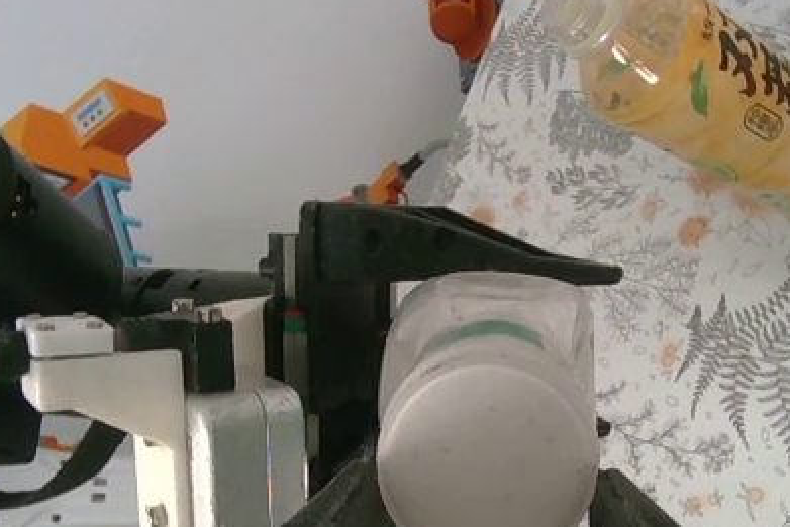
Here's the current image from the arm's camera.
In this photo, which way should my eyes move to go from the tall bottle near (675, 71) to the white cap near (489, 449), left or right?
left

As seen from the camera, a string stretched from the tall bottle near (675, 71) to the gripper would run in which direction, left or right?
left

